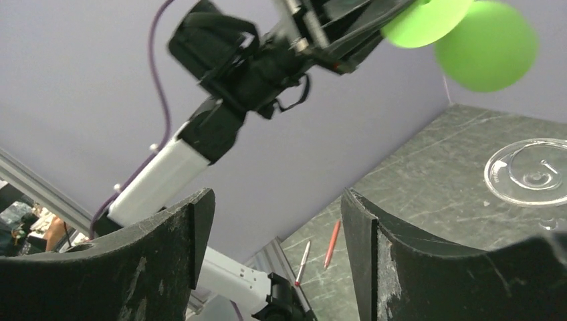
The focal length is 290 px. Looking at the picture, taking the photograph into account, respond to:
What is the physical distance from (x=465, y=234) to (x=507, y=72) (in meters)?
0.42

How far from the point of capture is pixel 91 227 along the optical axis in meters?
0.40

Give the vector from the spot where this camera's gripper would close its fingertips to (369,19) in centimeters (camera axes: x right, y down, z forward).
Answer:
(7.2, -13.4, 8.9)

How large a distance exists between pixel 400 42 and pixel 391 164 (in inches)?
26.89

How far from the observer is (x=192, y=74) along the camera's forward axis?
323mm

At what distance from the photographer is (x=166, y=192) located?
396 millimetres

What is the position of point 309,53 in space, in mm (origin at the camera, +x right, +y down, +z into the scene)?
(18, -93, 254)

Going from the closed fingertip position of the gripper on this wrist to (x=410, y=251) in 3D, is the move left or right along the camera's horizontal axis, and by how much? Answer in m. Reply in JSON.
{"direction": "right", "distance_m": 0.034}

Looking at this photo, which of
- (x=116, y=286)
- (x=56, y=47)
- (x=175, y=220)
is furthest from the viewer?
(x=56, y=47)

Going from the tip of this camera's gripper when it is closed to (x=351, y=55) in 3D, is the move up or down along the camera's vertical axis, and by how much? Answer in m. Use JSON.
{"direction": "up", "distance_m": 0.114}

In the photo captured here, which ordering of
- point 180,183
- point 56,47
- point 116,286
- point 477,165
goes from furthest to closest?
point 477,165, point 56,47, point 180,183, point 116,286

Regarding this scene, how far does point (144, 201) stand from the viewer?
0.40 meters

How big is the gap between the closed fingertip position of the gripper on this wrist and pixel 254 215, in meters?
0.71

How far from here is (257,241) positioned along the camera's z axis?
0.87 metres

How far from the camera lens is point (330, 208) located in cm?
86.2

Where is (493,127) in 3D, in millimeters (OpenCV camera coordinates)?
(534, -83, 750)

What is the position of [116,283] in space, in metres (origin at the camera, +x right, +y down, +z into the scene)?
(-0.039, 0.028, 0.065)

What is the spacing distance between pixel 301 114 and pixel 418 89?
386 mm

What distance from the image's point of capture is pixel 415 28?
21.9 centimetres

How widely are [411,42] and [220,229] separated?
722 mm

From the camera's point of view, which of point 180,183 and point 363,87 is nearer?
point 180,183

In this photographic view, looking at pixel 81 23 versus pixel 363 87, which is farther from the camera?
pixel 363 87

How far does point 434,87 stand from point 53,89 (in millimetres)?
994

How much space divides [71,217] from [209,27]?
1.970 feet

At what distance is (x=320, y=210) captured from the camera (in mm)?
889

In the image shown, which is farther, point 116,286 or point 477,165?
point 477,165

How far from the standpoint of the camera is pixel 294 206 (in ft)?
2.85
